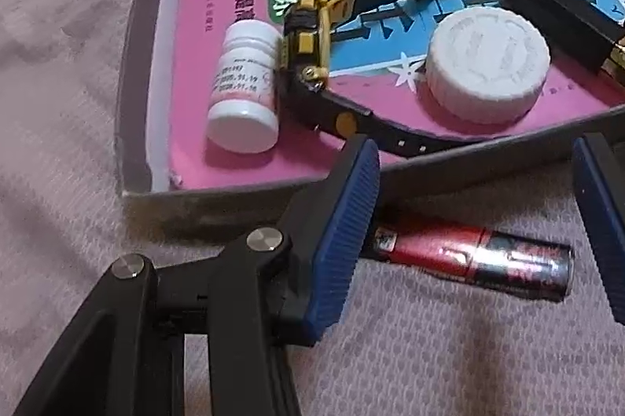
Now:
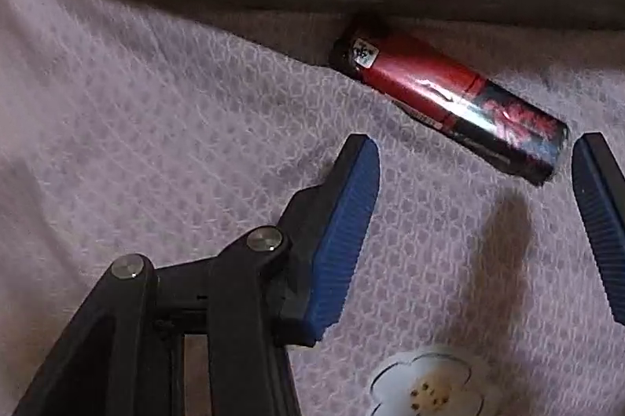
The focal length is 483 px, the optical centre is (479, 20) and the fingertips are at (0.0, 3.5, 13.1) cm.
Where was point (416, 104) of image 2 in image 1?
[439, 267]
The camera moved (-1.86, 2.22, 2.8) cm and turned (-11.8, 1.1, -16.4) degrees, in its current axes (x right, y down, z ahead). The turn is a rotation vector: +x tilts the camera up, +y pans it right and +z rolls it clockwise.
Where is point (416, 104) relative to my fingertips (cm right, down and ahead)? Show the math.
Same point in image 1: (439, 267)
Lens distortion: too large to triangulate
Depth by eye: about 14.2 cm
Right of the camera = (x - centre x) * depth / focal length = (416 - 479) * 14.2 / 483 = -1.9 cm
Down from the camera = (y - centre y) * depth / focal length = (104 - 20) * 14.2 / 483 = 2.5 cm
Offset = (right, down, depth) - fingertips = (-1.9, 2.5, 14.2) - (0.0, 3.5, 13.1) = (-1.9, -1.0, 1.1) cm
Between the fingers? maybe
